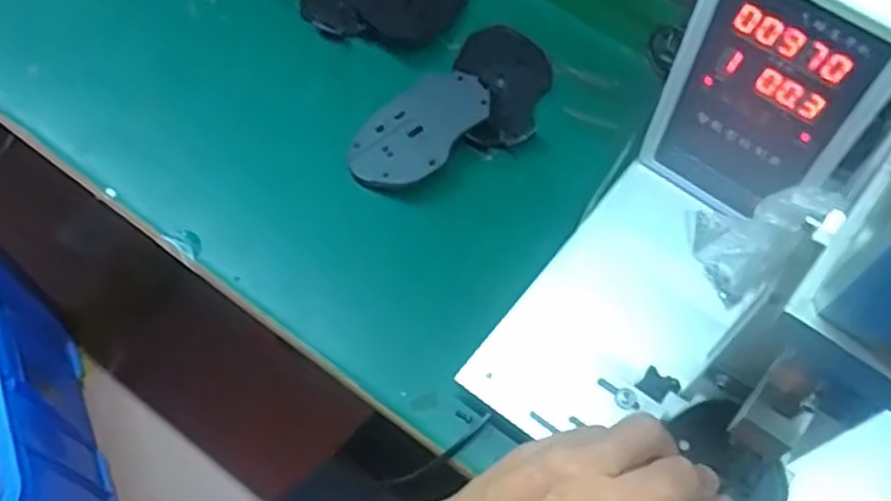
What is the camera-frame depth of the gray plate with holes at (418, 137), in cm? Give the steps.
Opposite edges: (362, 185), (472, 76)
Real span across the view ≈ 11.3 cm
Apparent span = sqrt((472 - 362)^2 + (185 - 76)^2) = 155 px
Focal length ≈ 750 px
Distance from the camera = focal length * real span / apparent span = 750 * 11.3 / 155 = 54.7 cm
